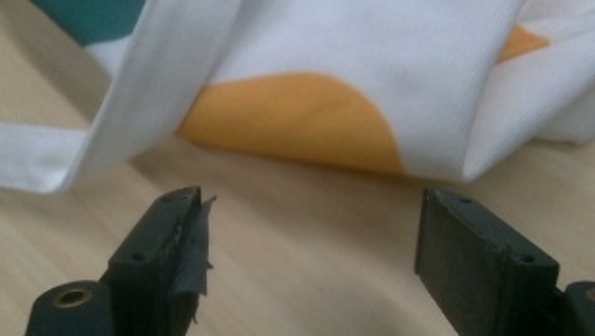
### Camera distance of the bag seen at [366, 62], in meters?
approximately 0.141 m

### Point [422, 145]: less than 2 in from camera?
no

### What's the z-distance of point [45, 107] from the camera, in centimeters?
approximately 18.6 cm

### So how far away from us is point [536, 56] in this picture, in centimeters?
approximately 15.1 cm

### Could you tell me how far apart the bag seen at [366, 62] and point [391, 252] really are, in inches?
approximately 2.5 in

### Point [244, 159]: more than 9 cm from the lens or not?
yes

